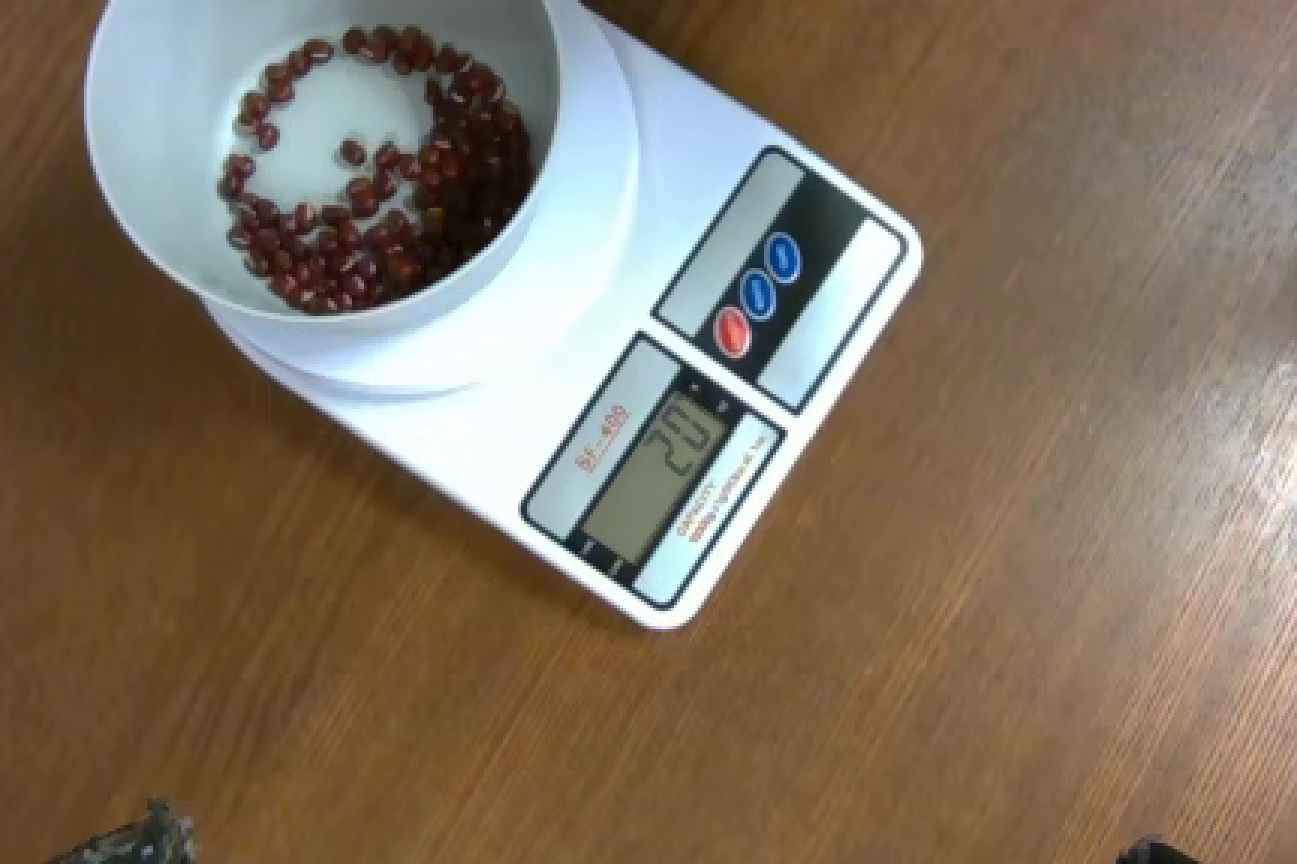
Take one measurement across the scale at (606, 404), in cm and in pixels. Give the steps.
Physical size ≈ 15.2 cm
Edge pixels: (433, 486), (703, 84)
Size in pixels = sqrt((703 - 433)^2 + (486 - 84)^2) = 484 px
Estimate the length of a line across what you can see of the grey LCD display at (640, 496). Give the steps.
Physical size ≈ 5.2 cm
Edge pixels: (606, 547), (701, 408)
Size in pixels = sqrt((701 - 606)^2 + (547 - 408)^2) = 168 px
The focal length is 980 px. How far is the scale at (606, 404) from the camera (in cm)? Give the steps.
Distance from the camera = focal length * physical size / size in pixels = 980 * 15.2 / 484 = 30.8 cm
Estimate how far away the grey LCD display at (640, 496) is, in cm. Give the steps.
Distance from the camera = focal length * physical size / size in pixels = 980 * 5.2 / 168 = 30.3 cm
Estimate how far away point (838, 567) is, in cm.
31.4
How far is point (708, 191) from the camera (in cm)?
30.4
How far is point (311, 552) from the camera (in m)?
0.314
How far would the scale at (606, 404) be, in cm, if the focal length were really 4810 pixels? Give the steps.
Distance from the camera = focal length * physical size / size in pixels = 4810 * 15.2 / 484 = 151.1 cm
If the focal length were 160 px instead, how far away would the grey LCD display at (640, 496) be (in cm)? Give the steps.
Distance from the camera = focal length * physical size / size in pixels = 160 * 5.2 / 168 = 5.0 cm
